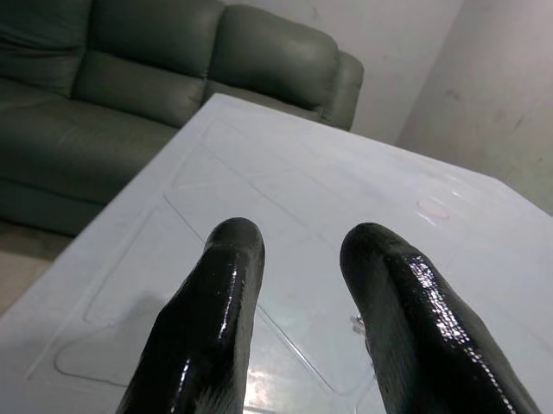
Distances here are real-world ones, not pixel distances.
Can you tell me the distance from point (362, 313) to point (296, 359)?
0.12 m

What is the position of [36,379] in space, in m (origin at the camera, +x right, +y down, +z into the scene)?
(-0.099, 0.069, 0.142)

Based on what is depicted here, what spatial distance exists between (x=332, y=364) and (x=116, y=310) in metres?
0.12

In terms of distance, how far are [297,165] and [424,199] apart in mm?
215

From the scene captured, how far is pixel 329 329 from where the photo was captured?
22.6 cm

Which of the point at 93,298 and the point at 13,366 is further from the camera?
the point at 93,298

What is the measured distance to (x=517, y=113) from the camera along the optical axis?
117.2 centimetres

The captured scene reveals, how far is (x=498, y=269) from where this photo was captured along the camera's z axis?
0.40 metres

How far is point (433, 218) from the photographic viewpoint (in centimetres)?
49.0

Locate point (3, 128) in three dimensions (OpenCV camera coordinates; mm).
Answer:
(-768, -226, 964)

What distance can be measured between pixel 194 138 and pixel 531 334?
0.43 meters

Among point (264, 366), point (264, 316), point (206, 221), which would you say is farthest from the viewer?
point (206, 221)

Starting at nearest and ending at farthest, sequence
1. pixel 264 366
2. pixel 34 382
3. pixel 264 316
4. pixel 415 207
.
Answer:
pixel 34 382
pixel 264 366
pixel 264 316
pixel 415 207

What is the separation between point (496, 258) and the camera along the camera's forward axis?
43.3 centimetres

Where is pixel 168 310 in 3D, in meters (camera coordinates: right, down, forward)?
(-0.021, 0.019, 0.065)

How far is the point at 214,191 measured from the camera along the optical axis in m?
0.35

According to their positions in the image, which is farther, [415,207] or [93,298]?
[415,207]

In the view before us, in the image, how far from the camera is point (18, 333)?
6.16 inches

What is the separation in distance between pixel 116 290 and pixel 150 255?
40 millimetres

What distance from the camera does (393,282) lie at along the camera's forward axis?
72mm

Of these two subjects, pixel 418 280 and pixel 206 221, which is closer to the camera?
pixel 418 280

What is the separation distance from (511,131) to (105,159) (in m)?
1.30

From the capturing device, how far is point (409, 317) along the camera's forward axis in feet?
0.21
